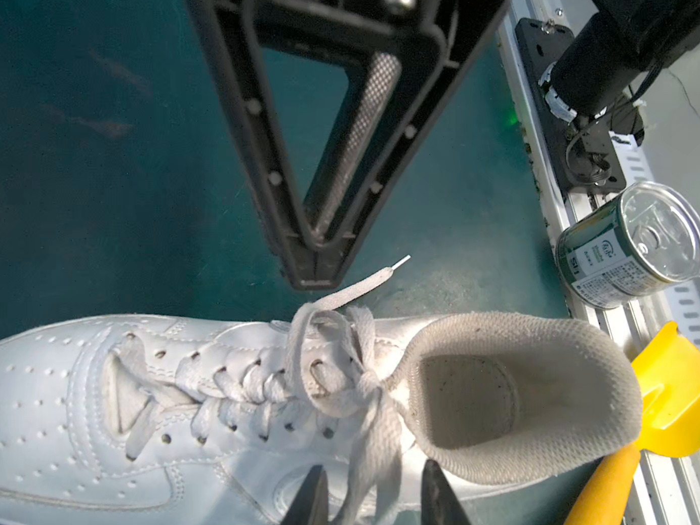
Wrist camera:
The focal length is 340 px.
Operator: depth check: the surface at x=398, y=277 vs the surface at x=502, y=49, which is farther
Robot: My answer is the surface at x=502, y=49.
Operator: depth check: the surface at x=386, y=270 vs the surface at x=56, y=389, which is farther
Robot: My answer is the surface at x=386, y=270.
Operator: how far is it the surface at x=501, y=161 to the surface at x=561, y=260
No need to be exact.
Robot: Looks like 10 centimeters.
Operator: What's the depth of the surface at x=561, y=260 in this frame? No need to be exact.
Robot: That's 27 centimeters.
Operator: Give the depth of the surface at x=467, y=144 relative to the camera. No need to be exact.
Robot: About 30 centimeters.
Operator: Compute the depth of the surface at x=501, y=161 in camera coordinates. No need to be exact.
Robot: Maybe 30 centimeters.
